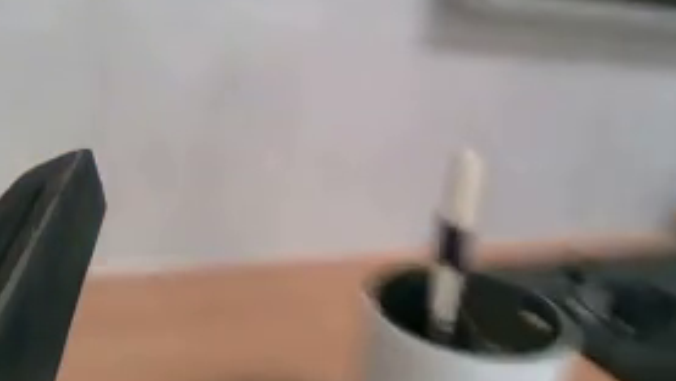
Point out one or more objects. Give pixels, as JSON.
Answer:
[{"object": "utensil", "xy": [457, 235]}]

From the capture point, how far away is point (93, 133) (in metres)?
0.839

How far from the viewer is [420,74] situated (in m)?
1.033

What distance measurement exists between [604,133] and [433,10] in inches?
16.00

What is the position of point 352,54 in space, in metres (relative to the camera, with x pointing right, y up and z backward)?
(0.017, 0.165, -0.973)

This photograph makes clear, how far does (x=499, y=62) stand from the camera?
1.085 meters

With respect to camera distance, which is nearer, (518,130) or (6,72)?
(6,72)

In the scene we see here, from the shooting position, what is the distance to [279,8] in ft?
2.955

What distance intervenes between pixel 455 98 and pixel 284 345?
0.444 m

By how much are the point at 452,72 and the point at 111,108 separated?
1.472 feet

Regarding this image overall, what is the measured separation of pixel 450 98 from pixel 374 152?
0.128 m

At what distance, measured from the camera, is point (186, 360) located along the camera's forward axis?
2.443ft

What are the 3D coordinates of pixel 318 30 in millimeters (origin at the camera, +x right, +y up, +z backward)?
(-24, 188, -935)

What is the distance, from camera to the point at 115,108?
857 mm

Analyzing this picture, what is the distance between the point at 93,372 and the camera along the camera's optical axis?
70.3 cm

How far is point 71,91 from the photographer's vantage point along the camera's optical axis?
0.828 m

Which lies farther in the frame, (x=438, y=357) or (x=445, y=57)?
(x=445, y=57)
